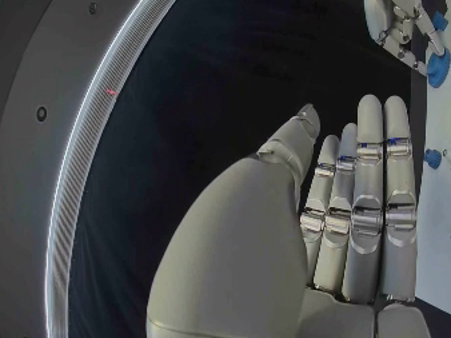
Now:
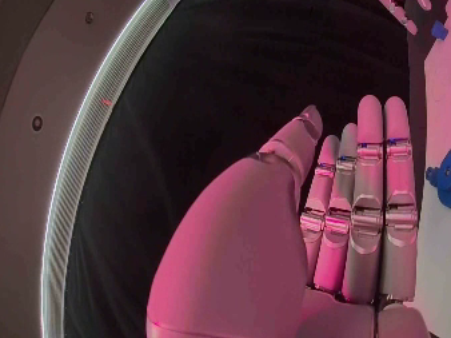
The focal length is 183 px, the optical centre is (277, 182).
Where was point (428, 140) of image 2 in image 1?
[428, 126]
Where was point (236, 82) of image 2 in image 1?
[240, 71]
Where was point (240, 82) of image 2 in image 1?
[244, 71]
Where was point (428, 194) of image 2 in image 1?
[427, 174]
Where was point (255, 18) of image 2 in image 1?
[259, 9]
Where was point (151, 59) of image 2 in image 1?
[155, 49]
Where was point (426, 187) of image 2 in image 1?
[424, 170]
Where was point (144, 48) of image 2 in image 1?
[148, 38]
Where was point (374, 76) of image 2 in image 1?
[375, 69]
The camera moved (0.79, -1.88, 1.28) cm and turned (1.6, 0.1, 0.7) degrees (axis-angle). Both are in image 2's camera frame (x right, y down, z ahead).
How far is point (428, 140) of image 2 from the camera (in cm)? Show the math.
In image 1: (428, 126)
Lens distortion: too large to triangulate
Depth ≈ 23.8 cm
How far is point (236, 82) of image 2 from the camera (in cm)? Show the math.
In image 1: (240, 71)
Lens distortion: too large to triangulate
Depth ≈ 72.7 cm
